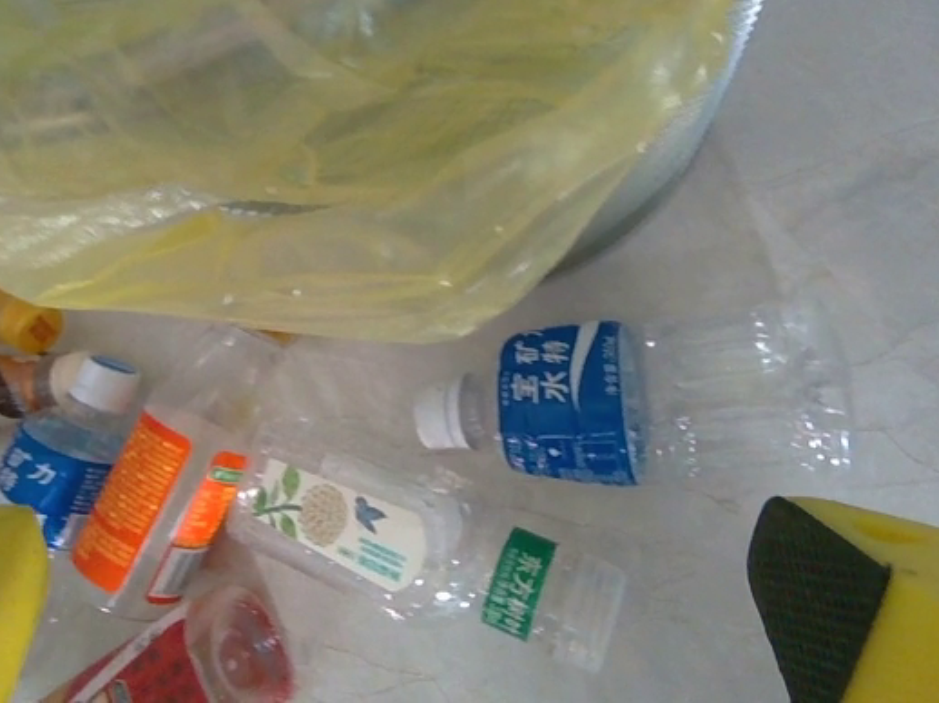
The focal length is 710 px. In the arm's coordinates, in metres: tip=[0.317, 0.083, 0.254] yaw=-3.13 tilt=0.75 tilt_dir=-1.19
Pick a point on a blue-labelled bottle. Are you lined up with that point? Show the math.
Blue-labelled bottle: at (590, 403)
Going straight down, the gripper lands at: (559, 474)
Gap right in the picture ≈ 0.014 m
Gap up in the picture ≈ 0.025 m
Picture right, in the arm's axes = (cos(yaw), sin(yaw)) = (cos(-3.13), sin(-3.13)) = (-1.000, -0.012)
Picture up, in the arm's axes = (-sin(yaw), cos(yaw)) = (0.012, -1.000)
Move = gap right * picture right + gap up * picture up = 0.014 * (-1.000, -0.012) + 0.025 * (0.012, -1.000) = (-0.014, -0.025) m
Goal = tip + move = (0.317, 0.083) + (-0.014, -0.025) = (0.303, 0.058) m
Length of the move = sqrt((-0.014)^2 + (-0.025)^2) = 0.029 m
Lined up (within 0.02 m)? 0.029 >= 0.02, so no
